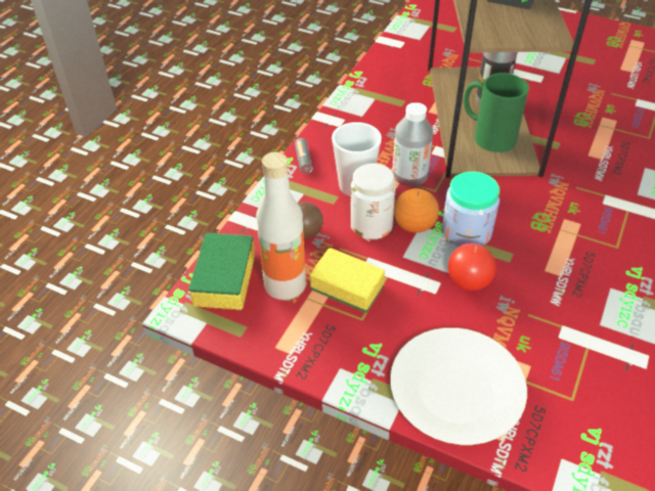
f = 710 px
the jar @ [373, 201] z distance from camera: 1023 mm
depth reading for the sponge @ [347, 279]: 988 mm
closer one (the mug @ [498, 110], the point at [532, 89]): The mug @ [498, 110]
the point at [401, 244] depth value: 1079 mm
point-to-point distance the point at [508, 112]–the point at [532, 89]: 234 mm
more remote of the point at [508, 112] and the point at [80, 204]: The point at [80, 204]
